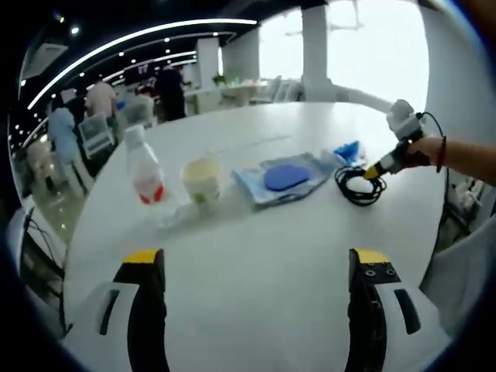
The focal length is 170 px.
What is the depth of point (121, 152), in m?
0.558
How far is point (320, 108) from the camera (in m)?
1.046
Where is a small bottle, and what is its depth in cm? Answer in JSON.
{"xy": [146, 170], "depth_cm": 18.7}
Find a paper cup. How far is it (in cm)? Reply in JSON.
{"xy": [201, 181], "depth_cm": 22.9}
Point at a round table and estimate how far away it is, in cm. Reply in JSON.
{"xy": [256, 248], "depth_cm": 22.3}
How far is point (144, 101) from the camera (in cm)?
164.9
